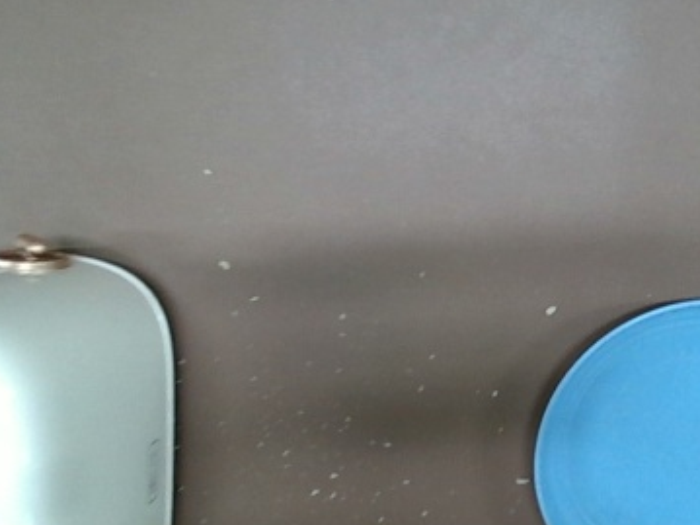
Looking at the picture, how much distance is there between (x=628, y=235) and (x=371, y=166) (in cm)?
15.4

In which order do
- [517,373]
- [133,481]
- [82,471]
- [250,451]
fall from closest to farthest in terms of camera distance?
[82,471] < [133,481] < [517,373] < [250,451]

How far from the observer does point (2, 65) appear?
0.464 metres

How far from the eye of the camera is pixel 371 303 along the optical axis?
1.493 feet

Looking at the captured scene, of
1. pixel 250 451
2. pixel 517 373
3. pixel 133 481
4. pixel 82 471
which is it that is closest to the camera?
pixel 82 471

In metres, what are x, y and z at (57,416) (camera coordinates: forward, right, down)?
(0.340, -0.127, 0.068)

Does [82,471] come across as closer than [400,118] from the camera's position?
Yes

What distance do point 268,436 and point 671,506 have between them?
0.845ft

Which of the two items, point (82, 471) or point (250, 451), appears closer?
point (82, 471)

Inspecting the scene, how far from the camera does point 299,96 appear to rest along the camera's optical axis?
444 millimetres

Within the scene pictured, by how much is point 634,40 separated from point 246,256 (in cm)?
25.2

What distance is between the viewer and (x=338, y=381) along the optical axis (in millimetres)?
465

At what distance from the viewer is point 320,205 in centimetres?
45.1

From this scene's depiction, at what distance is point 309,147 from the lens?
17.59 inches

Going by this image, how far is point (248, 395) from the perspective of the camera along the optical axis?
47.4 centimetres

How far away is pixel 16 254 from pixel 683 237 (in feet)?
1.232

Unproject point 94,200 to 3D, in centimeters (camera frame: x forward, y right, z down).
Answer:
(46.9, -14.9, -3.5)

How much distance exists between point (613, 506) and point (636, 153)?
0.215 metres

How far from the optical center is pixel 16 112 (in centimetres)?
46.7

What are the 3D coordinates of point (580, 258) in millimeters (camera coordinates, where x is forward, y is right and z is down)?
(434, 135, -2)

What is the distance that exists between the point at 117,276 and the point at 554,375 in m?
0.262

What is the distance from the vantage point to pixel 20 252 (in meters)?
0.438

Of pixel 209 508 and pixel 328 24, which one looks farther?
pixel 209 508
